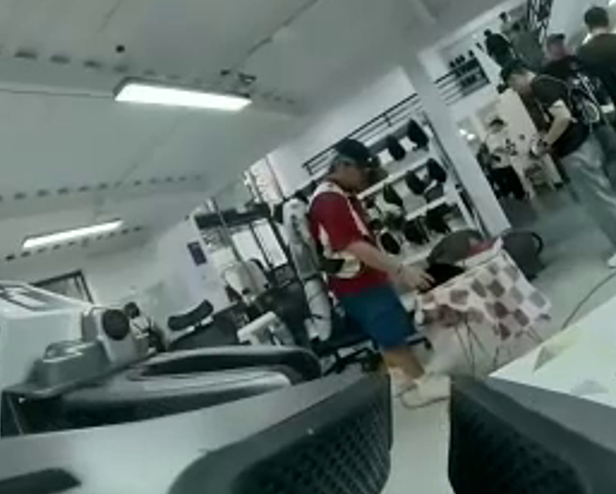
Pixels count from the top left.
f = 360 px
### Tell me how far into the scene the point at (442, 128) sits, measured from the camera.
3.54 m

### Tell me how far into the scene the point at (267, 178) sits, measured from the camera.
4.80 m

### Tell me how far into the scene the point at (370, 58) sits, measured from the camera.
3.75 m

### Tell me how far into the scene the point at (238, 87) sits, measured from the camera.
3.40 m

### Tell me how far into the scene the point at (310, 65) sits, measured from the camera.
3.72 m

